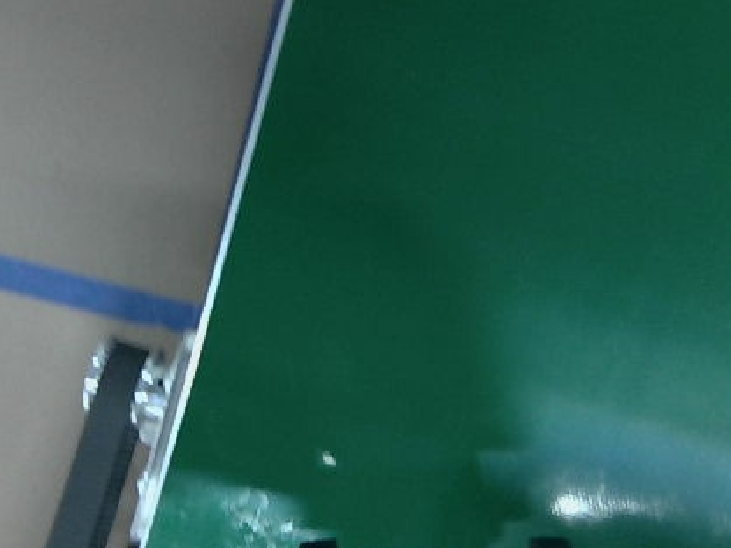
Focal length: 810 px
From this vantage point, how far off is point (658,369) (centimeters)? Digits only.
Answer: 17.6
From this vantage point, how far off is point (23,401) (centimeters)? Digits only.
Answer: 24.6
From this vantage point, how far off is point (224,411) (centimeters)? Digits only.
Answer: 17.5
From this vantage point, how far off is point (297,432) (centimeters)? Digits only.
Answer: 17.5
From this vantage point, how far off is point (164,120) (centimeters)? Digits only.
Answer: 23.9
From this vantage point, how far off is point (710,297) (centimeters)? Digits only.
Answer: 17.5
